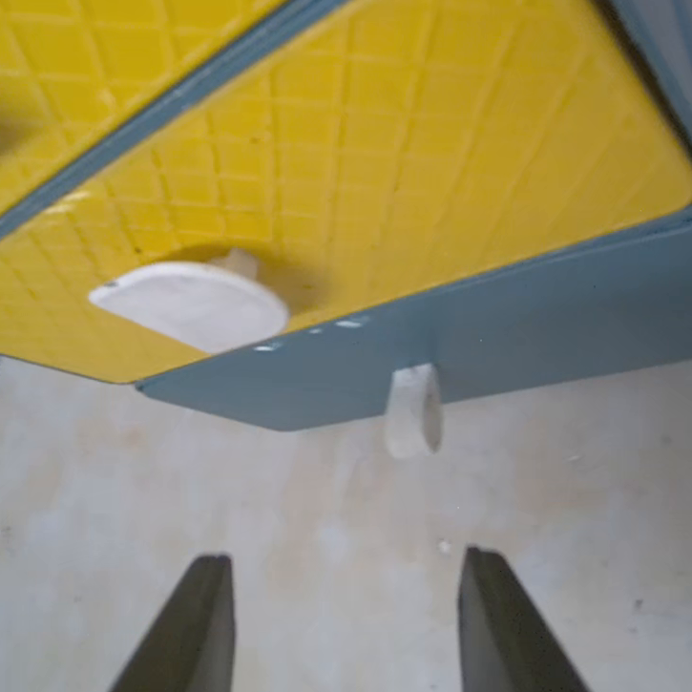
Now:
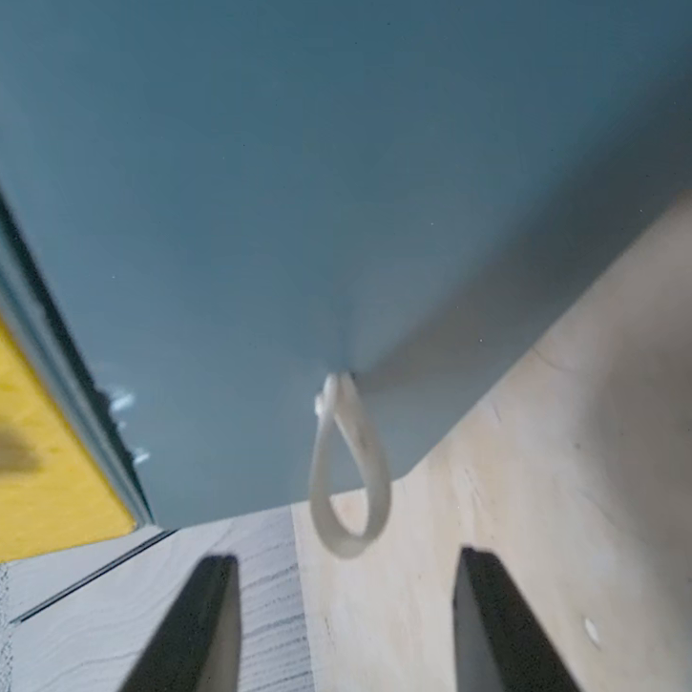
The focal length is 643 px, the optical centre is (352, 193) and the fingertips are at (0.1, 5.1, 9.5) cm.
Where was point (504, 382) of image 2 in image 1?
[454, 404]
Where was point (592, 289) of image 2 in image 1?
[541, 387]
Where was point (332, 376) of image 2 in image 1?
[429, 365]
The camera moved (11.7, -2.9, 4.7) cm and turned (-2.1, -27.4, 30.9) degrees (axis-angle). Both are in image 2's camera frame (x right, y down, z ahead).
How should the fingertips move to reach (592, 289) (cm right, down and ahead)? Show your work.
Match in image 1: (541, 387)
Lens distortion: small
With the camera's turn undone = (541, 387) rotated by (2.1, 27.4, -30.9) degrees = (1056, 158)
Parallax in x = 1056 − 592 = 464 px
Pixels from centre = 1056 − 352 = 704 px
Depth = (focal length × move right − pixels from centre × move ahead) ÷ parallax = (643 × 11.7 − 704 × 4.7) ÷ 464 = (7523.1 − 3308.8) ÷ 464 = 4214.3 ÷ 464 = 9.1 cm
Right of the camera = (x − centre x) × depth ÷ focal length = (592 − 352) × 9.1 ÷ 643 = 3.4 cm
Down from the camera = (y − centre y) × depth ÷ focal length = (289 − 193) × 9.1 ÷ 643 = 1.4 cm
Offset = (right, down, depth) − fingertips = (3.4, 1.4, 9.1) − (0.1, 5.1, 9.5) = (3.3, -3.7, -0.4) cm
Is that point where the fingertips would close? no
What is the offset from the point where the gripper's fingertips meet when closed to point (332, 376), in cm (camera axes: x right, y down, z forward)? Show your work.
Match in image 1: (429, 365)
Lens distortion: small
With the camera's turn undone = (429, 365) rotated by (2.1, 27.4, -30.9) degrees = (869, 205)
Parallax in x = 869 − 332 = 537 px
Pixels from centre = 869 − 352 = 517 px
Depth = (focal length × move right − pixels from centre × move ahead) ÷ parallax = (643 × 11.7 − 517 × 4.7) ÷ 537 = (7523.1 − 2429.9) ÷ 537 = 5093.2 ÷ 537 = 9.5 cm
Right of the camera ≈ -0.3 cm
Down from the camera ≈ 2.5 cm
Offset = (right, down, depth) − fingertips = (-0.3, 2.5, 9.5) − (0.1, 5.1, 9.5) = (-0.4, -2.6, 0.0) cm
Is that point where the fingertips would close? no
